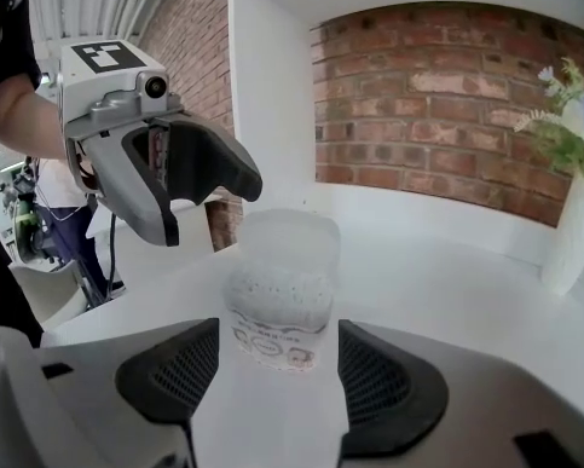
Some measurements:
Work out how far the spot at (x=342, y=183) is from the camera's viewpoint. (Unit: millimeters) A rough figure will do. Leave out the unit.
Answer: 518
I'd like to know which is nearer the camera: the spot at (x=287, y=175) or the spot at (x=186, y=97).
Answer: spot at (x=287, y=175)
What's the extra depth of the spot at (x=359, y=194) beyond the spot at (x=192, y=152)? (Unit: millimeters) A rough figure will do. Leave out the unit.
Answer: 282
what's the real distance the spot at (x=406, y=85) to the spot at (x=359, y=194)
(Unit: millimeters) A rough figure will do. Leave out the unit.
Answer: 291
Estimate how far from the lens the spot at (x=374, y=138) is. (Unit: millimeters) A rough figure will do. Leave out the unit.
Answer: 420
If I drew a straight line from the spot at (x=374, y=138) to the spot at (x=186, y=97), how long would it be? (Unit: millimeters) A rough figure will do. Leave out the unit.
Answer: 1080
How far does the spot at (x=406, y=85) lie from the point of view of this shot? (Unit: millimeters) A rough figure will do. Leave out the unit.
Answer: 322
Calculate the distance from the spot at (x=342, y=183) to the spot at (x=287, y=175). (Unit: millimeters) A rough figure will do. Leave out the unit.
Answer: 205
